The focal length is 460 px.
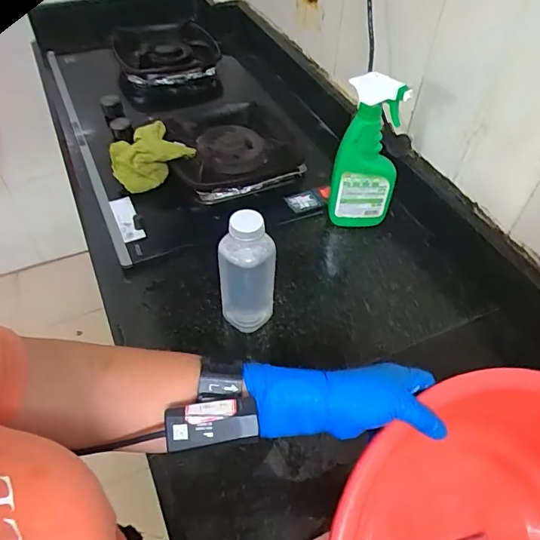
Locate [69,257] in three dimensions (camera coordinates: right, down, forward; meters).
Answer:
(-0.683, -0.042, 1.568)

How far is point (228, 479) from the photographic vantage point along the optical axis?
50.7 centimetres

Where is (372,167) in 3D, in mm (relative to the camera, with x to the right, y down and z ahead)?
(159, -159, 717)

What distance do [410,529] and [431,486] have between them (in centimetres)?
5.2

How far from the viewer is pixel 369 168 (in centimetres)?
71.7

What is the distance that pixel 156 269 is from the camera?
729mm

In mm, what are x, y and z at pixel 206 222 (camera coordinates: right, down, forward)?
(-111, -82, 797)

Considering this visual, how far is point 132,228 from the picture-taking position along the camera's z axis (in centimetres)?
74.6

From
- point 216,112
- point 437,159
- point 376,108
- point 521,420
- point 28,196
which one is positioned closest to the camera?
point 521,420

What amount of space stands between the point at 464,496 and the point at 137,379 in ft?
1.29

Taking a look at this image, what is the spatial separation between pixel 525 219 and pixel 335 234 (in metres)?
0.28

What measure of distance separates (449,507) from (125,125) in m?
0.83

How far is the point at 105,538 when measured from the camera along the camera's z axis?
0.26 metres

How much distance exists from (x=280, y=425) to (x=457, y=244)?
0.44 metres

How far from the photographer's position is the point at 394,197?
0.76 m

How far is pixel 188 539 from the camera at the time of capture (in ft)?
1.56

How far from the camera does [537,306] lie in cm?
62.0

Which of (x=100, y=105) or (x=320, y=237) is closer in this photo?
(x=320, y=237)

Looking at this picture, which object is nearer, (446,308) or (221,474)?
(221,474)

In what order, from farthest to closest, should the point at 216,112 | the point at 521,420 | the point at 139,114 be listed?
1. the point at 139,114
2. the point at 216,112
3. the point at 521,420

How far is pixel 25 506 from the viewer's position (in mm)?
227

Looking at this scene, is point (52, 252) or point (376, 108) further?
point (52, 252)

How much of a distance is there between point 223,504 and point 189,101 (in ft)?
2.80
